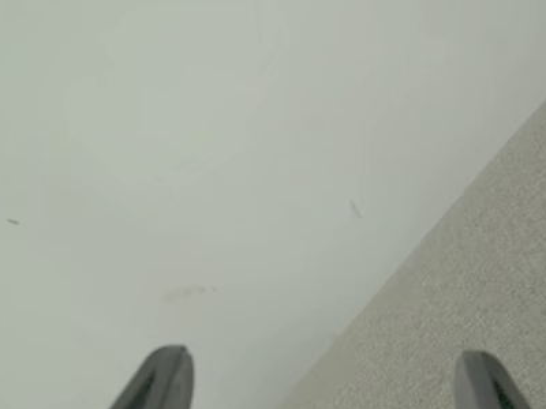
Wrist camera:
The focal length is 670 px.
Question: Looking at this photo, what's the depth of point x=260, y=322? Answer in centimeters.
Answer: 65.7 centimeters

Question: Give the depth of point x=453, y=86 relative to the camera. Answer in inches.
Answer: 22.4 inches

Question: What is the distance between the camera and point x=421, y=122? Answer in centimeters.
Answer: 58.0 centimeters

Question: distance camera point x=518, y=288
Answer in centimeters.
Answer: 28.1 centimeters

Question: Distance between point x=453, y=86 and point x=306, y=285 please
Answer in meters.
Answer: 0.223 meters

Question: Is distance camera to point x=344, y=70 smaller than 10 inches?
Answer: nope

